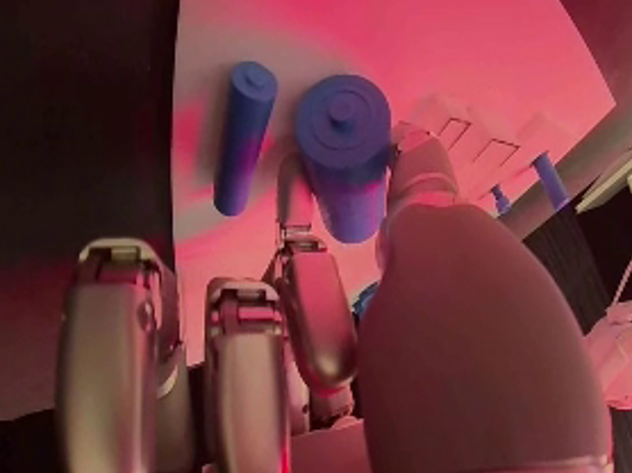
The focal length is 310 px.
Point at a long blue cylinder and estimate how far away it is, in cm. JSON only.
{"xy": [253, 87], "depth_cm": 7.8}
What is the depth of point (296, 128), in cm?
10.1
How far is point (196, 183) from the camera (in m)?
0.111
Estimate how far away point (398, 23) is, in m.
0.094
